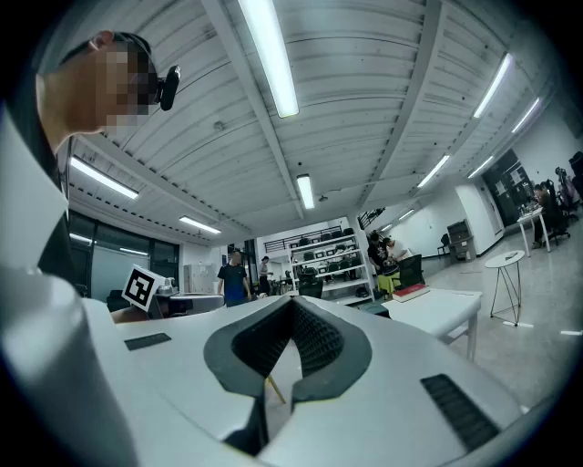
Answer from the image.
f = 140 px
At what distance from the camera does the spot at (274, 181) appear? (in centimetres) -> Approximately 257.6 cm.
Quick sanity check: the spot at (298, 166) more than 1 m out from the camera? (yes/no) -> yes
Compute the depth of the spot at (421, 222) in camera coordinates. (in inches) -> It's about 159.3 in away.
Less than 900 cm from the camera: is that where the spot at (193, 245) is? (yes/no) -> yes
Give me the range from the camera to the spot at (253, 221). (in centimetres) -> Close to 408.3 cm.
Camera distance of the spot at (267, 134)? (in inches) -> Looks like 54.2 in.
